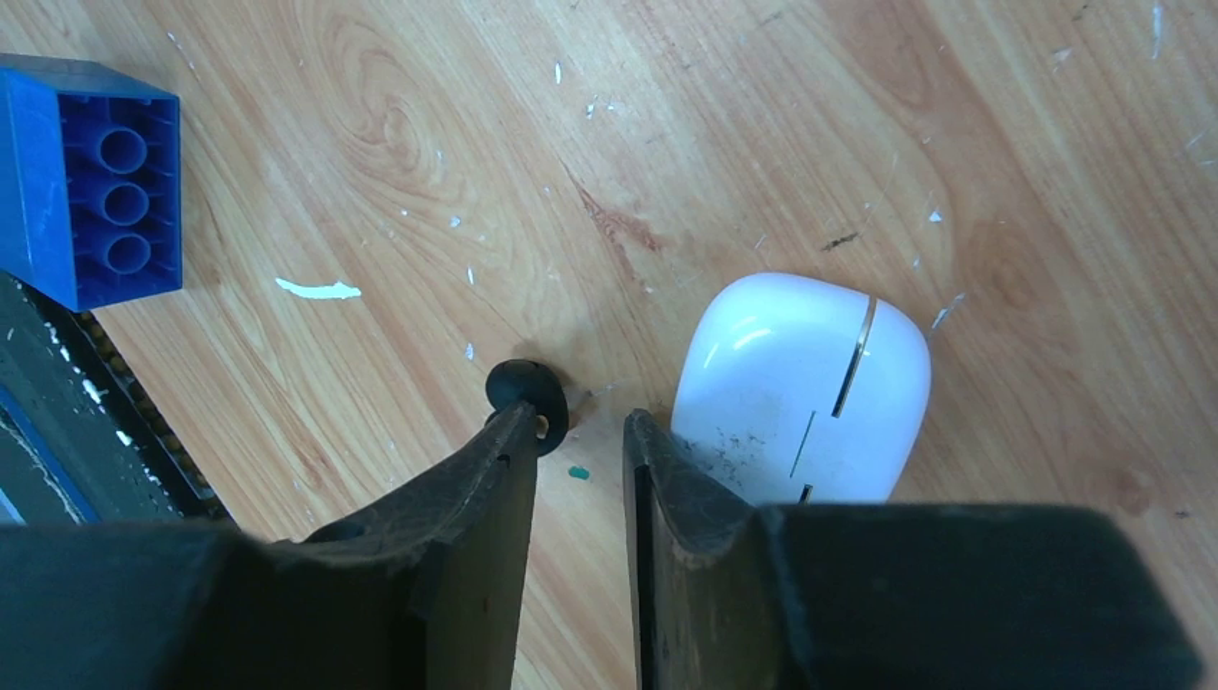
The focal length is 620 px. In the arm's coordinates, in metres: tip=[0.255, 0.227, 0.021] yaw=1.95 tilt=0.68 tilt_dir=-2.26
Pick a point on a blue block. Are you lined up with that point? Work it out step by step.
Blue block: pixel (89, 181)
Spot straight below the gripper: (592, 403)
Error right in the picture ≈ -0.146 m
Error up in the picture ≈ 0.055 m
Picture right, in the arm's axes = (cos(yaw), sin(yaw)) = (cos(1.95), sin(1.95)) = (-0.370, 0.929)
Picture up, in the arm's axes = (-sin(yaw), cos(yaw)) = (-0.929, -0.370)
Move = error right * picture right + error up * picture up = -0.146 * (-0.370, 0.929) + 0.055 * (-0.929, -0.370) = (0.003, -0.156) m
New position = tip + move = (0.255, 0.227) + (0.003, -0.156) = (0.258, 0.071) m
Distance to move = sqrt(0.003^2 + (-0.156)^2) = 0.156 m
Lined up (within 0.02 m)? 0.156 >= 0.02, so no
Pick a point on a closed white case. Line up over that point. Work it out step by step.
Closed white case: pixel (800, 388)
Spot straight below the gripper: (592, 403)
Error right in the picture ≈ 0.051 m
Error up in the picture ≈ 0.020 m
Picture right, in the arm's axes = (cos(yaw), sin(yaw)) = (cos(1.95), sin(1.95)) = (-0.370, 0.929)
Picture up, in the arm's axes = (-sin(yaw), cos(yaw)) = (-0.929, -0.370)
Move = error right * picture right + error up * picture up = 0.051 * (-0.370, 0.929) + 0.020 * (-0.929, -0.370) = (-0.037, 0.040) m
New position = tip + move = (0.255, 0.227) + (-0.037, 0.040) = (0.218, 0.267) m
Distance to move = sqrt((-0.037)^2 + 0.040^2) = 0.054 m
Lined up before the move (within 0.02 m)? 0.054 >= 0.02, so no
